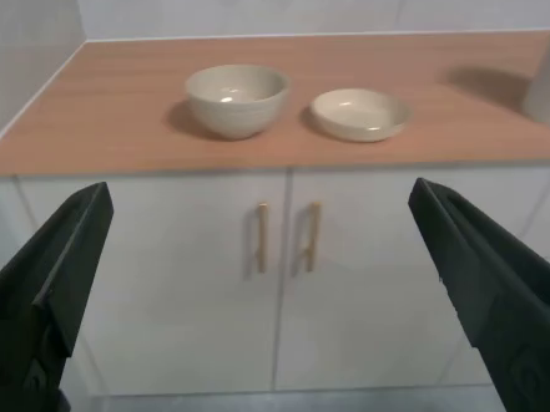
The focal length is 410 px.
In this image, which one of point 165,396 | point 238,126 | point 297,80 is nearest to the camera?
point 238,126

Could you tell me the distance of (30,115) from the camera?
595mm

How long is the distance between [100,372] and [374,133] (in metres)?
0.740

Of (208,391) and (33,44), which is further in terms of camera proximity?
(208,391)

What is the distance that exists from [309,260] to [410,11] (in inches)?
27.45

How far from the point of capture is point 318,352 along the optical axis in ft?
2.831

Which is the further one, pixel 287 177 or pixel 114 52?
pixel 114 52

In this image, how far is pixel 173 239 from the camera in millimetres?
620

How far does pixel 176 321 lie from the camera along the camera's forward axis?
0.754m

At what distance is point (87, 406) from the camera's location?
0.862m

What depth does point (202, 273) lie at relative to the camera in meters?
0.677

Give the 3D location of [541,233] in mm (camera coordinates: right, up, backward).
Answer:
(435, -45, -709)

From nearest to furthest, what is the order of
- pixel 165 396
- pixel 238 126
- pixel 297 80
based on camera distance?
pixel 238 126, pixel 297 80, pixel 165 396

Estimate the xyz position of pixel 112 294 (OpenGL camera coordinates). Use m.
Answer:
(-0.284, -0.155, -0.682)

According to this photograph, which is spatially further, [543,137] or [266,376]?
[266,376]

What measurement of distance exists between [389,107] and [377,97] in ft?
0.088

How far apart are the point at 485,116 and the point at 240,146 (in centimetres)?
40.0

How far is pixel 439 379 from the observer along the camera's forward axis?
3.259 feet

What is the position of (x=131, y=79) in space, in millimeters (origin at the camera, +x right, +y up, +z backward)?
(-271, 240, -744)

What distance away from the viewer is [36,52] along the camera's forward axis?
0.659 metres

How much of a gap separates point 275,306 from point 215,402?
1.411ft

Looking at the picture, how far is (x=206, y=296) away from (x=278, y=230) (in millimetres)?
195

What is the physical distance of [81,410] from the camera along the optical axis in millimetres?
831
